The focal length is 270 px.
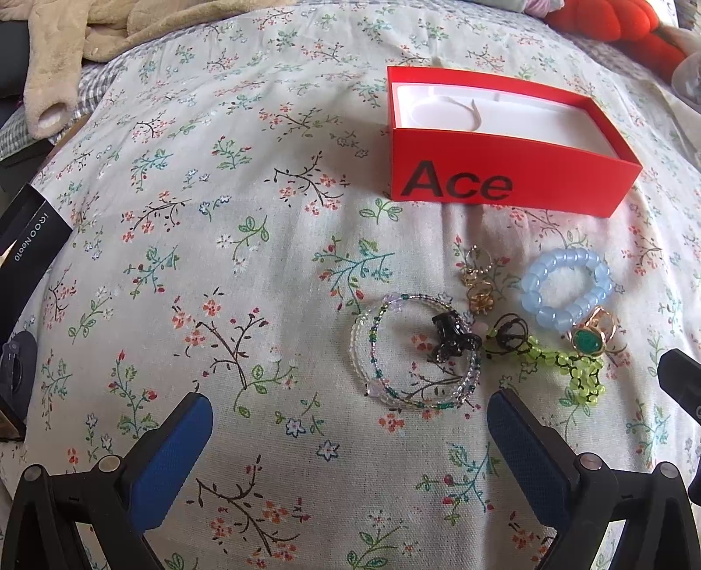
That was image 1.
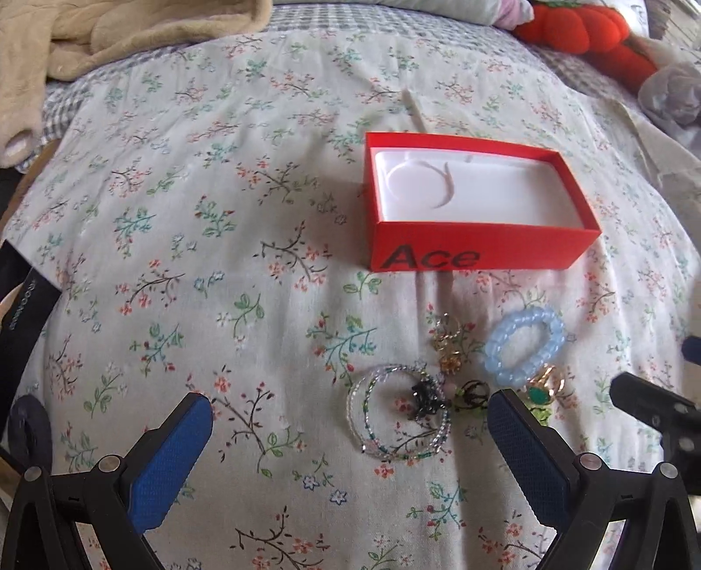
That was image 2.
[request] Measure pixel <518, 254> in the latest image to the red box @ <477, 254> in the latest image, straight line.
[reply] 4 centimetres
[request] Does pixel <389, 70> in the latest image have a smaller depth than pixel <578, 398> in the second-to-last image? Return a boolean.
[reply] false
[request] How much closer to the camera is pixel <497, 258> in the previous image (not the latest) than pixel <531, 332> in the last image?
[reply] 3 centimetres
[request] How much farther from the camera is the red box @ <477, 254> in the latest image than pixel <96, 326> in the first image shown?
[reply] 6 centimetres
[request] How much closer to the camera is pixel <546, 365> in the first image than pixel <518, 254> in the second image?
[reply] 8 centimetres
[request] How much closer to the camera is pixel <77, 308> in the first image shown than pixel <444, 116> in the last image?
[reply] 17 centimetres
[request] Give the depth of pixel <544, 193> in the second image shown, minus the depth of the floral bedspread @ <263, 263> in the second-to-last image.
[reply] 4 centimetres
